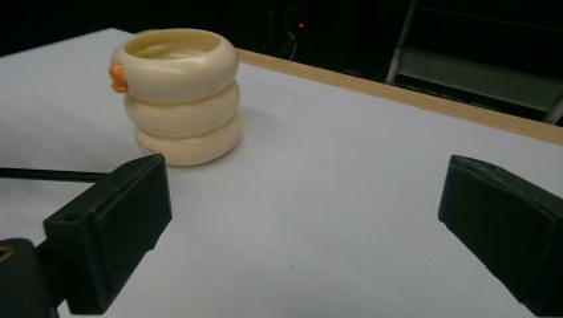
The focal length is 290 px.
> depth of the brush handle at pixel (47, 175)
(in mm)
approx. 207mm
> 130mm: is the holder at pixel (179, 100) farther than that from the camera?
yes
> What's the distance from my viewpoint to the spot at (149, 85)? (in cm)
approx. 20.6cm
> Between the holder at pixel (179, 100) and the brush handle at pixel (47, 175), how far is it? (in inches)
approx. 4.3in
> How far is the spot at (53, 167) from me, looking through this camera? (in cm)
approx. 26.0cm
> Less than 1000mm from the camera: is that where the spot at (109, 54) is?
yes
